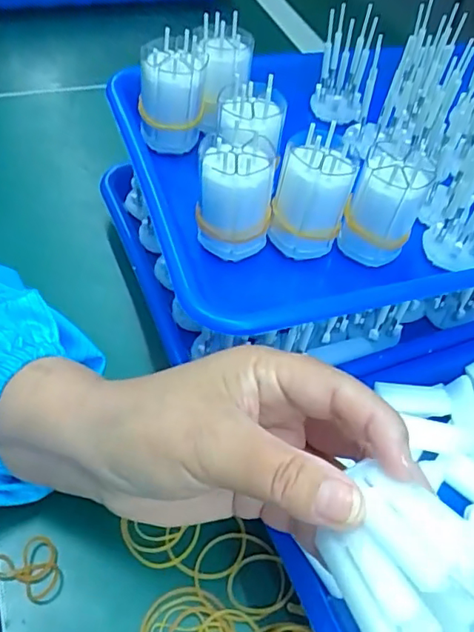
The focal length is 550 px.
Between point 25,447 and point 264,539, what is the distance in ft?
0.45

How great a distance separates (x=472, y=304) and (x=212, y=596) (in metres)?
0.27

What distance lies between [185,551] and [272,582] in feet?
0.16

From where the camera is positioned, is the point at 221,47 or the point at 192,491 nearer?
the point at 192,491

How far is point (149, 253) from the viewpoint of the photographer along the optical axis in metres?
0.42

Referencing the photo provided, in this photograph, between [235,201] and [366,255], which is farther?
[366,255]

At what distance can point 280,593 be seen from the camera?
281 mm

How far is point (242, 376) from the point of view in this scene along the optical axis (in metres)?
0.22

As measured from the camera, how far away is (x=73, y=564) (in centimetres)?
28.3

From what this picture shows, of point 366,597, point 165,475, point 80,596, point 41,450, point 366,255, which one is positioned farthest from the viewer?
point 366,255

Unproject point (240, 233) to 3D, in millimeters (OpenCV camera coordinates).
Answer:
(2, -45, 299)

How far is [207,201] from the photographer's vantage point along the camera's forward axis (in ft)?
0.95

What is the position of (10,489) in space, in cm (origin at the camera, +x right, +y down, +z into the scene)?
(-11.6, 8.9, 28.1)

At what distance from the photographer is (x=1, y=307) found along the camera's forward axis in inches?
11.09

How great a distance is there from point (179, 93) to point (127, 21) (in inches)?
16.40

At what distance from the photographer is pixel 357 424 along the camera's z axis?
20.3cm

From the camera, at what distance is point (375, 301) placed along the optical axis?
29.1 cm

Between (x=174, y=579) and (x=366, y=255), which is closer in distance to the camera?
(x=174, y=579)

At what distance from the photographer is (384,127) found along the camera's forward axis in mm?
405

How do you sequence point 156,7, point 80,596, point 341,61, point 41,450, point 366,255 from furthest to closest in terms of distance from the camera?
point 156,7
point 341,61
point 366,255
point 80,596
point 41,450

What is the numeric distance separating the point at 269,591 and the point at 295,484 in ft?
0.42

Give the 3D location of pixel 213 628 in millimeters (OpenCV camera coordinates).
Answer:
(-11, 154, 267)

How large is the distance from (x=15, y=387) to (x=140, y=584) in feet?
0.39
